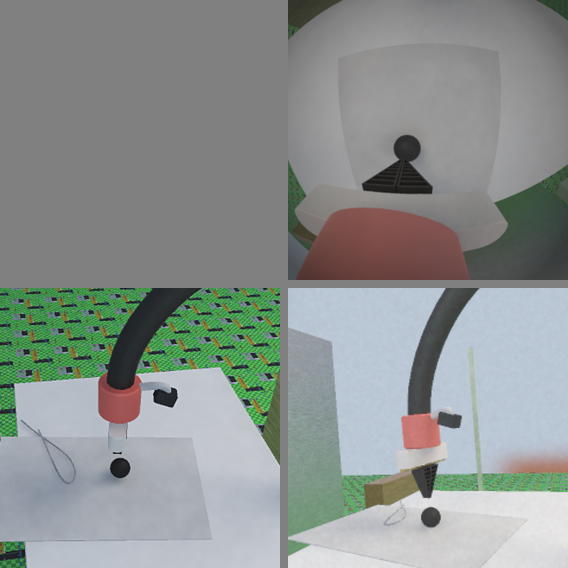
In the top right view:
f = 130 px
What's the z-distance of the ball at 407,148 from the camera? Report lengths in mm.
167 mm.
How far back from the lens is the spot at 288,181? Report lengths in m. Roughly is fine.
0.90 m.
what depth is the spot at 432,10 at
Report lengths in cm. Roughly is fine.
14 cm.
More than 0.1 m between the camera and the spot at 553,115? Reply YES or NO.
YES.
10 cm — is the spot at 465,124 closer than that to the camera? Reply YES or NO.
NO.
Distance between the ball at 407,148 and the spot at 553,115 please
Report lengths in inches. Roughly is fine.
13 in.
